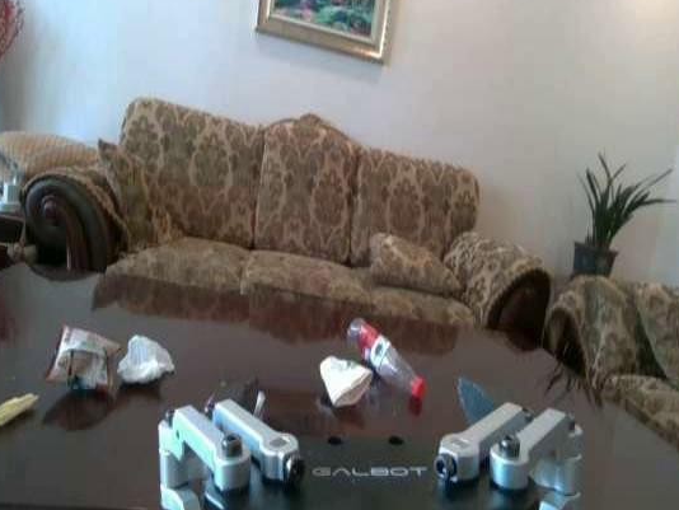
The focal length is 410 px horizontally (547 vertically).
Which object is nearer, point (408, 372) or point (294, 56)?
point (408, 372)

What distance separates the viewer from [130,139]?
211.6 cm

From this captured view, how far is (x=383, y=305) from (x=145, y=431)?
1.242 metres

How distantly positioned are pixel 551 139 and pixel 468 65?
69.7cm

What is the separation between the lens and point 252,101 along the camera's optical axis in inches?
99.16

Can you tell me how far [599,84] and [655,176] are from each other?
678 mm

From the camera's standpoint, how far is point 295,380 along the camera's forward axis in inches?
36.23

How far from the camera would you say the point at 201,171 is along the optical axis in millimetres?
2203

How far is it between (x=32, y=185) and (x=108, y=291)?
730 mm

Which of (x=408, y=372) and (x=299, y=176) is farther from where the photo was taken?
(x=299, y=176)

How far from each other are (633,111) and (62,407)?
11.332ft

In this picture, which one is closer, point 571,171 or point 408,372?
point 408,372

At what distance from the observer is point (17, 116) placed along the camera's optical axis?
232.6 centimetres

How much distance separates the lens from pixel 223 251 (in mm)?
2013

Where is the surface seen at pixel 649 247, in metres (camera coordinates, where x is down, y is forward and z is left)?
(-0.043, 3.033, -2.269)

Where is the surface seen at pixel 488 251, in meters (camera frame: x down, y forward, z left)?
(-0.016, 2.088, -0.754)

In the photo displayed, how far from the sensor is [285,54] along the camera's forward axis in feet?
8.295

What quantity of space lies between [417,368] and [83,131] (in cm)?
226.6

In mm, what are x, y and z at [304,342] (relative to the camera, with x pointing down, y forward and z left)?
(175, 1109, 92)

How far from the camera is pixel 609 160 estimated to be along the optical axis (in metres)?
2.889

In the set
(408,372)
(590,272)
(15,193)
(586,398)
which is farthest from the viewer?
(590,272)

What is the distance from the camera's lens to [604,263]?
8.559 ft

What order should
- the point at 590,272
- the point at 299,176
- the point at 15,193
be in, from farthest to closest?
the point at 590,272
the point at 299,176
the point at 15,193
